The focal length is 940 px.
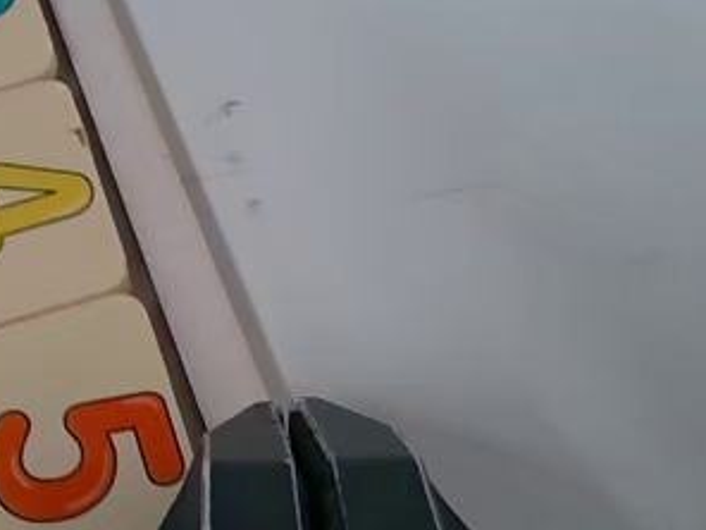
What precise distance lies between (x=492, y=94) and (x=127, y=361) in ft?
0.200

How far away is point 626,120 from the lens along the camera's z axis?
0.427ft

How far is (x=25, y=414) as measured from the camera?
0.330 feet

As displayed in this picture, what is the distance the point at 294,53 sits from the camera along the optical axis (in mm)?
132

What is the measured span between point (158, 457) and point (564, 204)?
0.060 metres

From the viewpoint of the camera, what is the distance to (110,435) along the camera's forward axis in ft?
0.329

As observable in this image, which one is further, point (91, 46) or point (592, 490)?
point (91, 46)

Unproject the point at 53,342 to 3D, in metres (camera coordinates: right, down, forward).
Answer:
(-0.035, 0.009, 0.106)

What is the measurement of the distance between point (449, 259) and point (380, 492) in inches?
1.78

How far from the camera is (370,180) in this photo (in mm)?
123

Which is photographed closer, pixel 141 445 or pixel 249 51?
pixel 141 445

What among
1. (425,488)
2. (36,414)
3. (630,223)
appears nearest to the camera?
(425,488)

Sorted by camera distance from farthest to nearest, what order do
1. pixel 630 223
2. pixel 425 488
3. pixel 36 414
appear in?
pixel 630 223, pixel 36 414, pixel 425 488

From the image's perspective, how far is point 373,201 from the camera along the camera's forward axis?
121 millimetres

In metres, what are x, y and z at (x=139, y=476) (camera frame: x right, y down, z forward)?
(-0.023, 0.023, 0.098)

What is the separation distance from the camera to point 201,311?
0.111 metres

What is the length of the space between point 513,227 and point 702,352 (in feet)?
0.085

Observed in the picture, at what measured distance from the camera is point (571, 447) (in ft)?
0.349

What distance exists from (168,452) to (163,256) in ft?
0.086

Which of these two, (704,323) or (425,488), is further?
(704,323)

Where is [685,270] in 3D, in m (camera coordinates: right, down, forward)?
(0.039, 0.001, 0.119)

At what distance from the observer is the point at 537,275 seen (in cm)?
11.7

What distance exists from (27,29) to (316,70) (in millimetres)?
41
